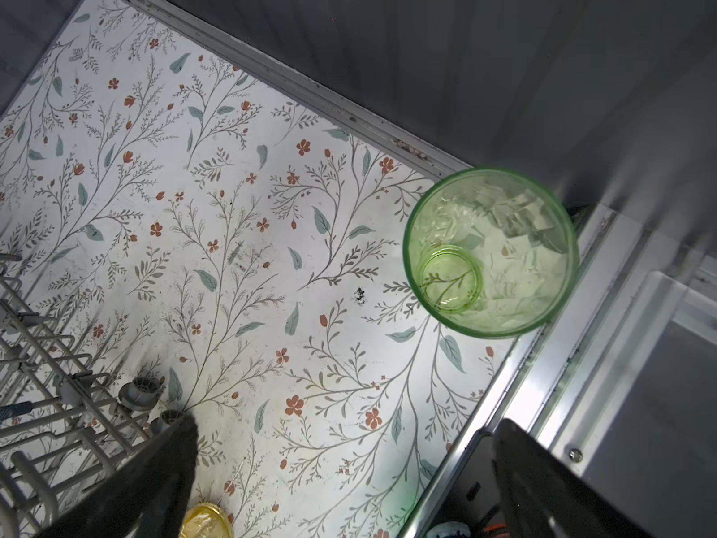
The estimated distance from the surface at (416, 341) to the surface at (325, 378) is 9.5 cm.
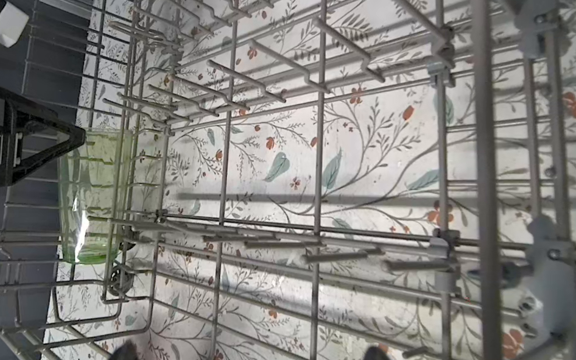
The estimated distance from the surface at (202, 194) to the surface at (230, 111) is 9.1 cm.
